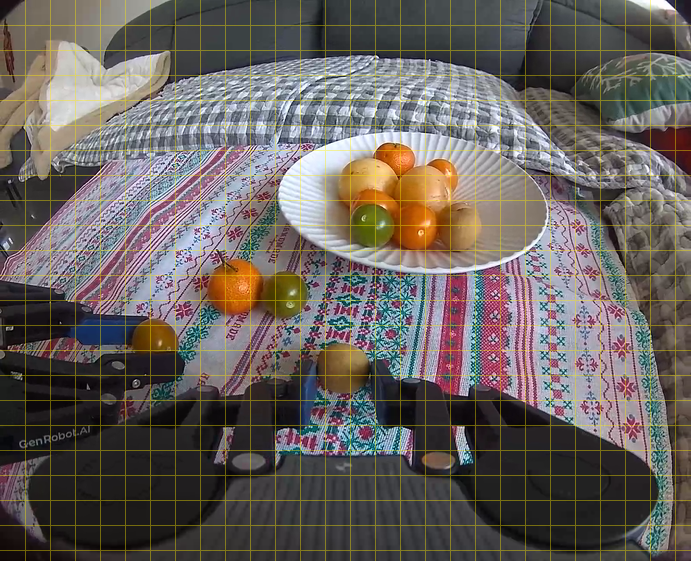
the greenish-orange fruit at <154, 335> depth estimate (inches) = 6.3
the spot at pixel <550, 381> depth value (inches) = 6.1
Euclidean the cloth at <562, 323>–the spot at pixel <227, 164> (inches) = 15.6
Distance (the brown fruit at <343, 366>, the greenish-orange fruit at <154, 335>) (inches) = 4.3
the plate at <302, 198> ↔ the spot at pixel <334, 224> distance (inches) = 1.4
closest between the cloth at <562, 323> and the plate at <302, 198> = cloth
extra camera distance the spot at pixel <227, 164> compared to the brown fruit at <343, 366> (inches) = 9.2
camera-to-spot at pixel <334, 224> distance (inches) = 8.9
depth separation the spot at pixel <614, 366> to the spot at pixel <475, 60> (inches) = 17.1
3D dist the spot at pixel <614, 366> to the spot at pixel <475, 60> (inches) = 30.2
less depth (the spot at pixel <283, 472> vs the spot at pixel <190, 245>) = spot at pixel <283, 472>
